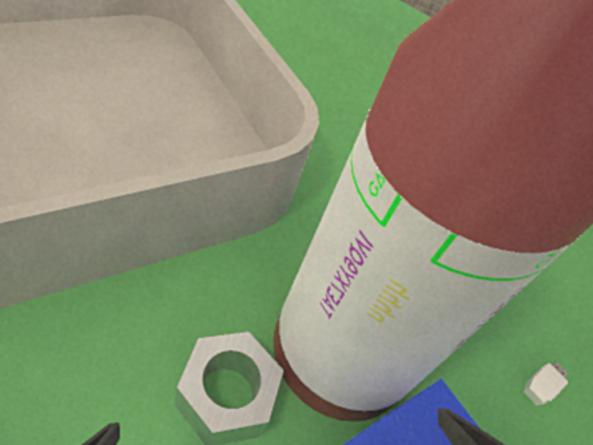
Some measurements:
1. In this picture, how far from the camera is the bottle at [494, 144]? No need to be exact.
11 cm
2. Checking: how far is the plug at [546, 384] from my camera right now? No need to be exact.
26 cm
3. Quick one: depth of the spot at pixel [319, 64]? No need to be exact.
40 cm
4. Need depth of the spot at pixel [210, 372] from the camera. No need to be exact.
22 cm
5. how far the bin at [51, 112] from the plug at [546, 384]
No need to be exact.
31 cm
